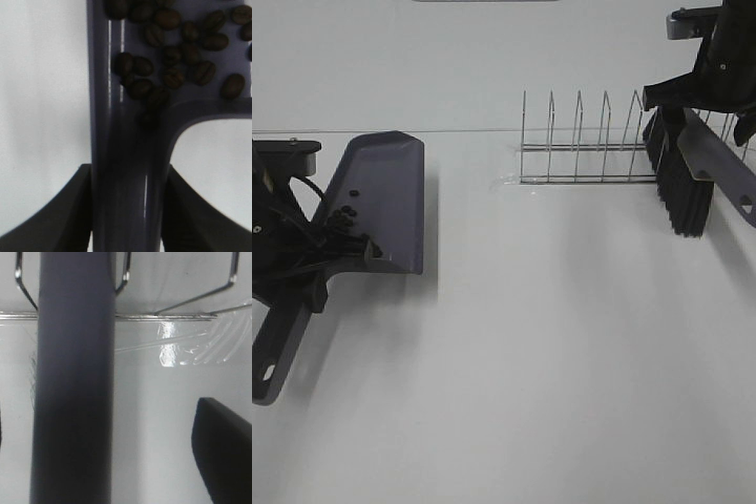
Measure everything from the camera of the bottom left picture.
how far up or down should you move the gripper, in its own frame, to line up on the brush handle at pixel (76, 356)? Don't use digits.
Three centimetres up.

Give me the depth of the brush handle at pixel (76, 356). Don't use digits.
Ten centimetres.

